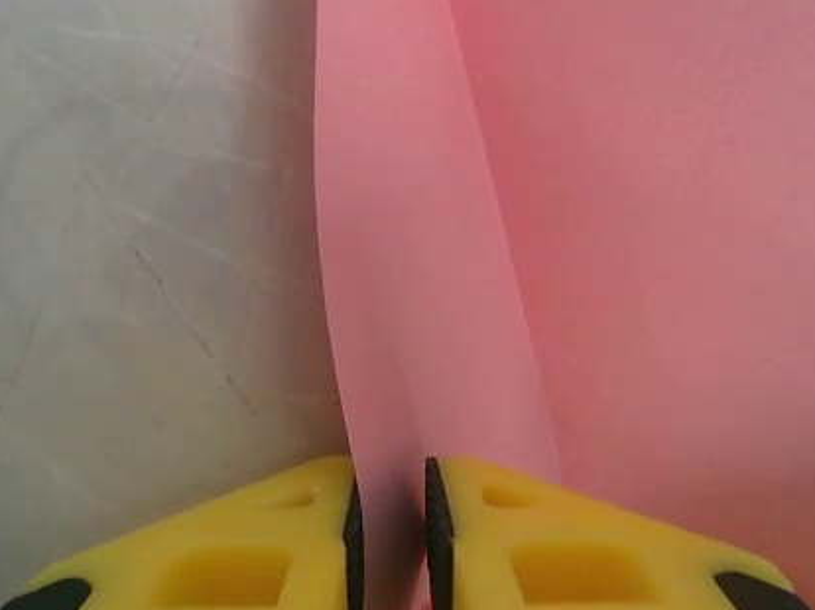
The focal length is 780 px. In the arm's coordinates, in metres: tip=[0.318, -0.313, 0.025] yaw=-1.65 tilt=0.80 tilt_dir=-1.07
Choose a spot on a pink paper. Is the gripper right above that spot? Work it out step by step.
Pink paper: at (719, 180)
Going straight down, the gripper lands at: (399, 495)
Gap right in the picture ≈ 0.044 m
Gap up in the picture ≈ 0.037 m
Picture right, in the arm's axes = (cos(yaw), sin(yaw)) = (cos(-1.65), sin(-1.65)) = (-0.079, -0.997)
Picture up, in the arm's axes = (-sin(yaw), cos(yaw)) = (0.997, -0.079)
Move = gap right × picture right + gap up × picture up = 0.044 × (-0.079, -0.997) + 0.037 × (0.997, -0.079) = (0.033, -0.047) m
New position = tip + move = (0.318, -0.313) + (0.033, -0.047) = (0.351, -0.360) m
Length of the move = √(0.033² + (-0.047)²) = 0.057 m
Lined up (within 0.02 m)? 0.057 ≥ 0.02, so no
